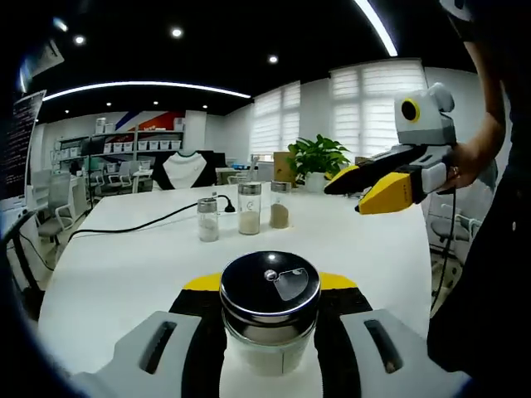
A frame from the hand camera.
Someone ordered these by distance from the lens, farthest first: the seasoning bottle at (x=250, y=191), then the potted plant. Is that wrong or correct?
Wrong.

If you spun the picture half a turn, which of the steel lid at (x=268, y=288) or the potted plant would sit higher in the frame?
The steel lid.

Suppose a cable pulls the potted plant and the steel lid toward the lens at the same speed. Does the steel lid arrive first?
Yes.

